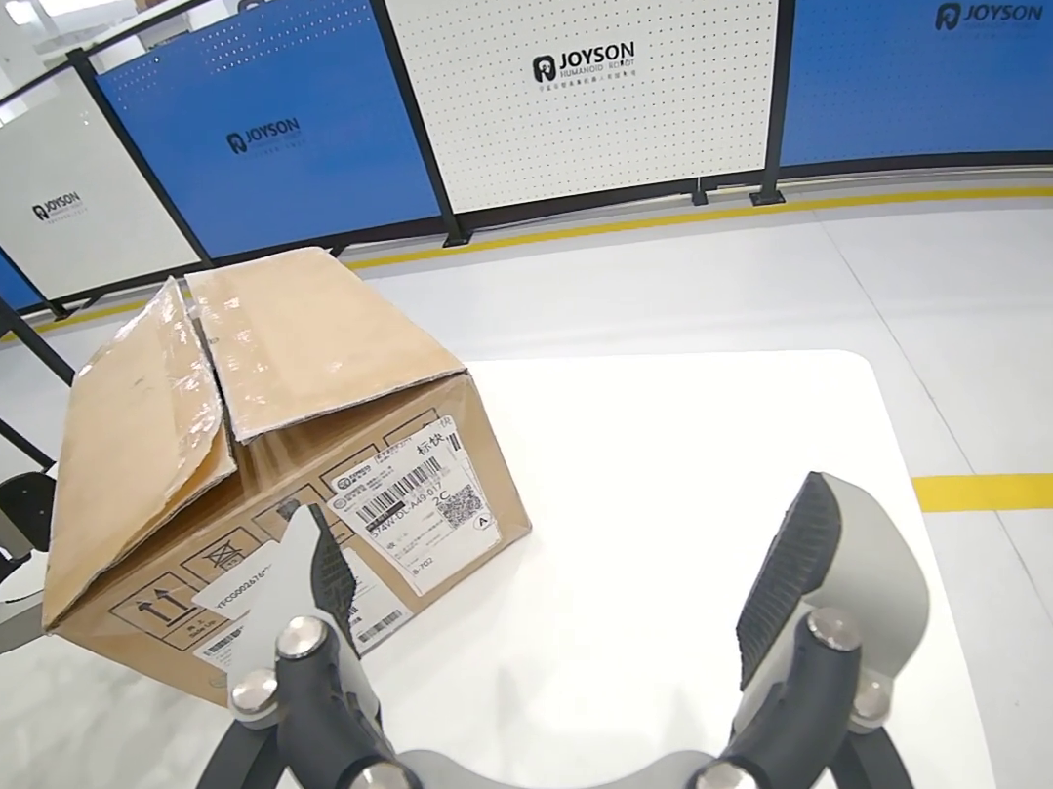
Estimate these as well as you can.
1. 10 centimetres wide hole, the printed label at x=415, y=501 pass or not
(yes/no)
Yes.
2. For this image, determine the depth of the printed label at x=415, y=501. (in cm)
Its depth is about 29.3 centimetres.
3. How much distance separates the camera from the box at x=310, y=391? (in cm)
25.6 centimetres or so.
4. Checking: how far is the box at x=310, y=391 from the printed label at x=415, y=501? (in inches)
approx 3.4 inches
